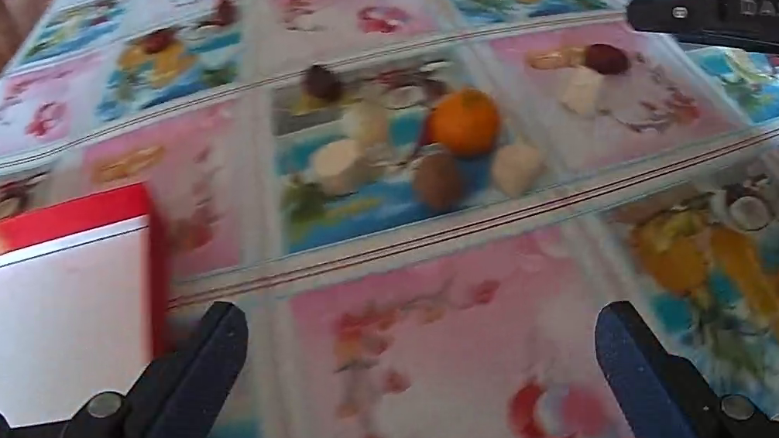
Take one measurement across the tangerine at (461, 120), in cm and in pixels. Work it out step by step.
Real span ≈ 3.5 cm
Edge pixels: (434, 107), (498, 138)
Span in pixels = √((498 − 434)² + (138 − 107)²) = 71 px
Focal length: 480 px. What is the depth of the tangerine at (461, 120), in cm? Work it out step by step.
Depth = focal length × real span / span in pixels = 480 × 3.5 / 71 = 23.7 cm
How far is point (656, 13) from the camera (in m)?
0.197
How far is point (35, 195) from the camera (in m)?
0.246
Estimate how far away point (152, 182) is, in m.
0.246
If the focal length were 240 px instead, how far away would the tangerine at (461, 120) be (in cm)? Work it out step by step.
Depth = focal length × real span / span in pixels = 240 × 3.5 / 71 = 11.8 cm
